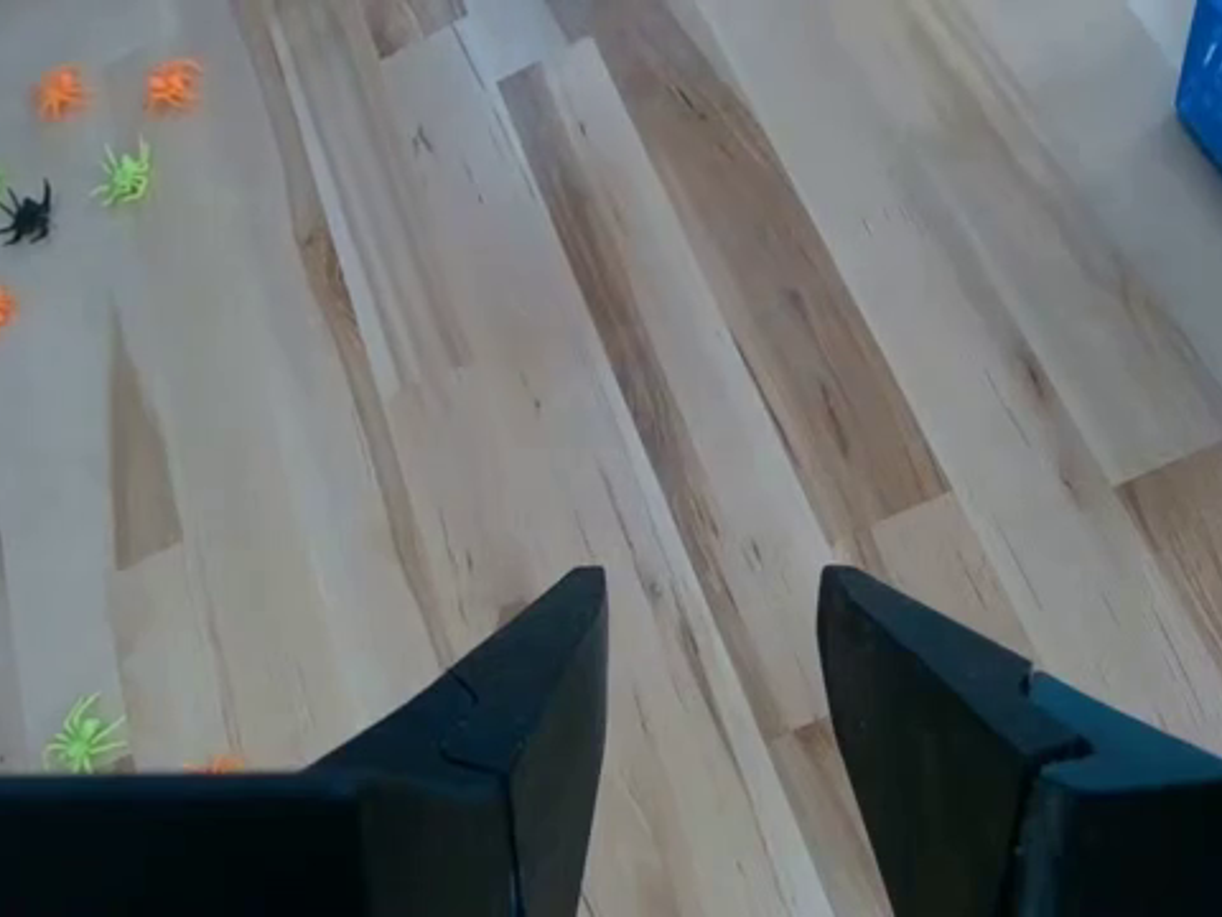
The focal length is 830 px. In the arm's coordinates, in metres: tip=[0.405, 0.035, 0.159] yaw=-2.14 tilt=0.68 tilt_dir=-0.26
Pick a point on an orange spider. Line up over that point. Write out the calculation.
Orange spider: at (176, 75)
Spot straight below the gripper: (806, 662)
Gap right in the picture ≈ -0.275 m
Gap up in the picture ≈ 0.270 m
Picture right, in the arm's axes = (cos(yaw), sin(yaw)) = (cos(-2.14), sin(-2.14)) = (-0.539, -0.842)
Picture up, in the arm's axes = (-sin(yaw), cos(yaw)) = (0.842, -0.539)
Move = gap right * picture right + gap up * picture up = -0.275 * (-0.539, -0.842) + 0.270 * (0.842, -0.539) = (0.376, 0.086) m
New position = tip + move = (0.405, 0.035) + (0.376, 0.086) = (0.781, 0.121) m
Length of the move = sqrt(0.376^2 + 0.086^2) = 0.386 m
Lined up before moving (within 0.02 m)? 0.386 >= 0.02, so no
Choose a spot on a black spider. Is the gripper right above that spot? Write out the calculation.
Black spider: at (29, 215)
Spot straight below the gripper: (806, 662)
Gap right in the picture ≈ -0.345 m
Gap up in the picture ≈ 0.205 m
Picture right, in the arm's axes = (cos(yaw), sin(yaw)) = (cos(-2.14), sin(-2.14)) = (-0.539, -0.842)
Picture up, in the arm's axes = (-sin(yaw), cos(yaw)) = (0.842, -0.539)
Move = gap right * picture right + gap up * picture up = -0.345 * (-0.539, -0.842) + 0.205 * (0.842, -0.539) = (0.359, 0.180) m
New position = tip + move = (0.405, 0.035) + (0.359, 0.180) = (0.764, 0.215) m
Length of the move = sqrt(0.359^2 + 0.180^2) = 0.402 m
Lined up (within 0.02 m)? 0.402 >= 0.02, so no
